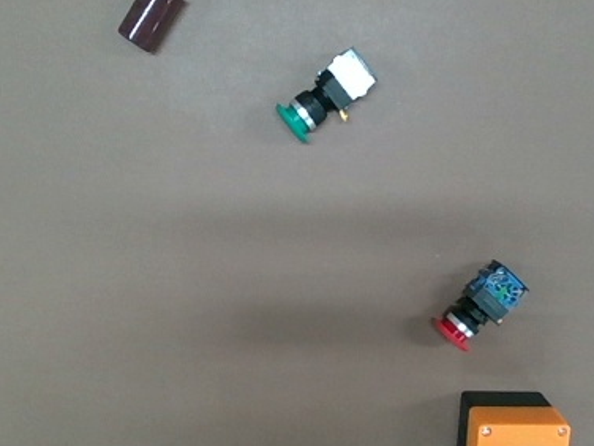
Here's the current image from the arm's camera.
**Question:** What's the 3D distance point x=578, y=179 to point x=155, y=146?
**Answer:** It's about 361 millimeters.

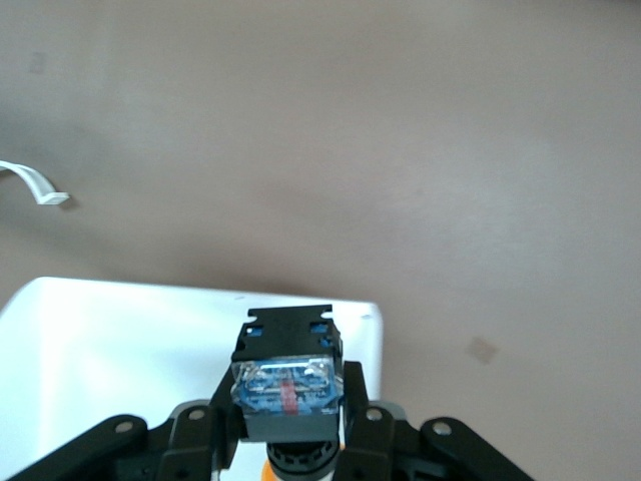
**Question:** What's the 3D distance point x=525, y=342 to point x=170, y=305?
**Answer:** It's about 386 millimeters.

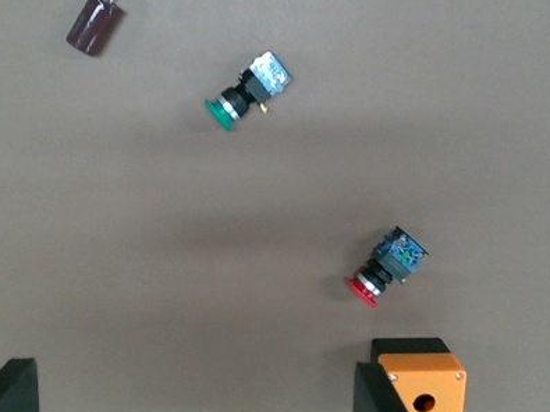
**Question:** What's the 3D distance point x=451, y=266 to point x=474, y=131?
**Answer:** It's about 141 millimeters.

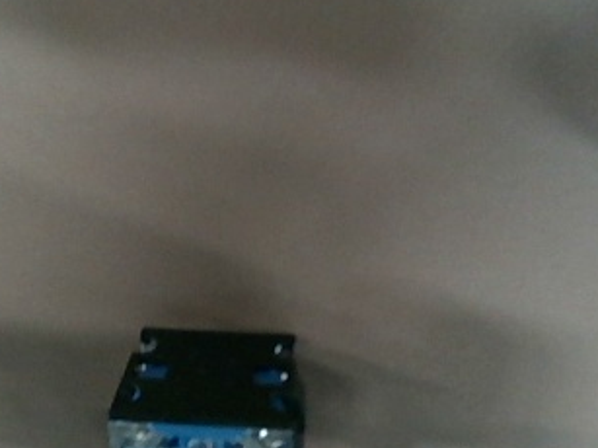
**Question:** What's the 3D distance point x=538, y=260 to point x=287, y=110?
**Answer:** It's about 55 millimeters.

